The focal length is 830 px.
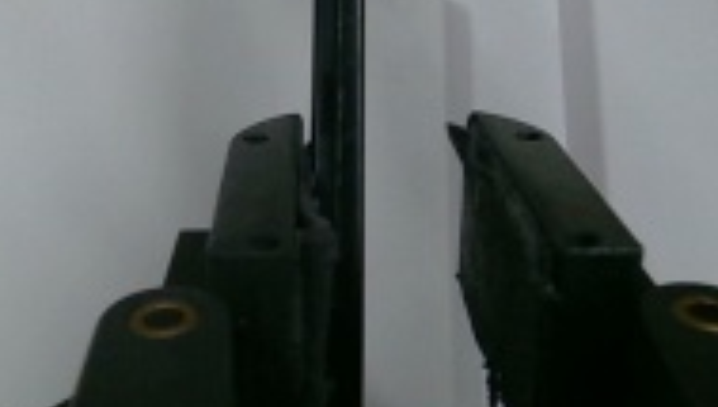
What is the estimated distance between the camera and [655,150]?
169mm

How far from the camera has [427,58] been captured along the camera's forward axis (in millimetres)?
159

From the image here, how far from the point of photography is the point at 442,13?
6.40 inches

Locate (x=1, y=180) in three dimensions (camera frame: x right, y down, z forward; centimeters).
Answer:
(-6.0, -0.4, 13.5)

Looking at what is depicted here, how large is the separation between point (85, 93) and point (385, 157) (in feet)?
0.180

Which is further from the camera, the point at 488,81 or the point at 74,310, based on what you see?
the point at 488,81

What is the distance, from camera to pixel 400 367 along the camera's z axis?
0.147m

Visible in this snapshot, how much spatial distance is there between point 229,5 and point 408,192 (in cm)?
4.8

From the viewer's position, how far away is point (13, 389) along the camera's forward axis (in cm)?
13.0

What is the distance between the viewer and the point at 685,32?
0.578 feet

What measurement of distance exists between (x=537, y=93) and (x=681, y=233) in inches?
1.54

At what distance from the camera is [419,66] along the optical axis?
159 mm

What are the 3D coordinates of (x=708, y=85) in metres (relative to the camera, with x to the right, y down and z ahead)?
(0.073, -0.025, 0.176)

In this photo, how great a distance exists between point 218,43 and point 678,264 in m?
0.098

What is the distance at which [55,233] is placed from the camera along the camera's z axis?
0.136m

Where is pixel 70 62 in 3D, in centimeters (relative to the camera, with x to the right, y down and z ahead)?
(-5.1, -2.5, 14.1)

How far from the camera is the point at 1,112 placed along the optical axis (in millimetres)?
136

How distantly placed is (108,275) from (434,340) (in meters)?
0.058

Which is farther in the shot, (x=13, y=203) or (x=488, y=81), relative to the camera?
(x=488, y=81)

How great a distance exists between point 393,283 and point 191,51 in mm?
55
